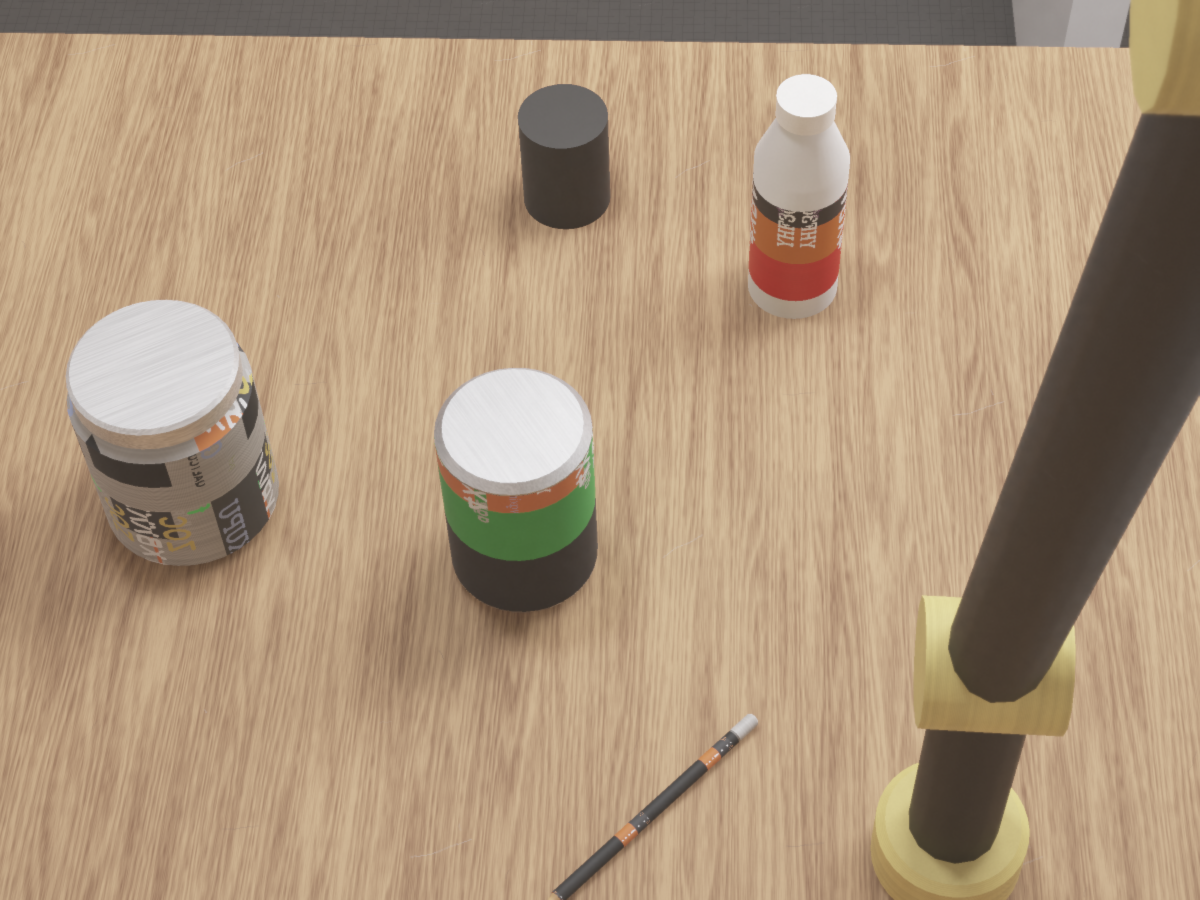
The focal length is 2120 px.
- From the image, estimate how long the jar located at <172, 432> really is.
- about 0.135 m
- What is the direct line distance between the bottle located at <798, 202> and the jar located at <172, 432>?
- about 0.338 m
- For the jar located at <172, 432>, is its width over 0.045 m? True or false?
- true
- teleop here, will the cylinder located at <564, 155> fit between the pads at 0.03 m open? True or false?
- false
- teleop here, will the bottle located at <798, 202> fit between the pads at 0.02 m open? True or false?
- false
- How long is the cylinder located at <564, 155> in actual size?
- about 0.081 m
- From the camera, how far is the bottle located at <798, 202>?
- about 1.086 m
